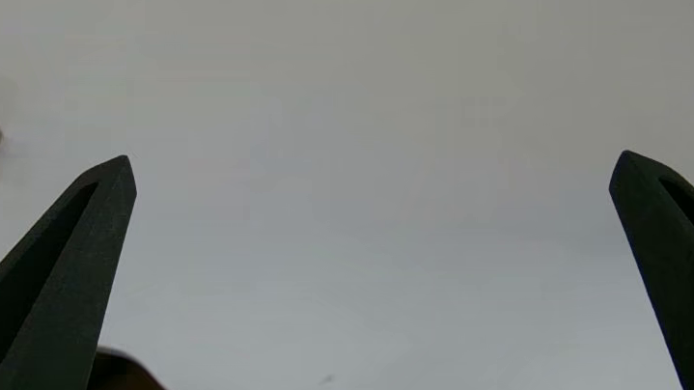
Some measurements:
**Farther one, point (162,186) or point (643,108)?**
Point (643,108) is more distant.

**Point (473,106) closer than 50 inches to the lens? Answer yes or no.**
yes

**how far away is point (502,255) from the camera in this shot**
Roughly 17.5 inches.

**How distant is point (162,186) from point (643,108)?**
Roughly 15.6 inches.

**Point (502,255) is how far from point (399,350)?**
My estimate is 4.1 inches.

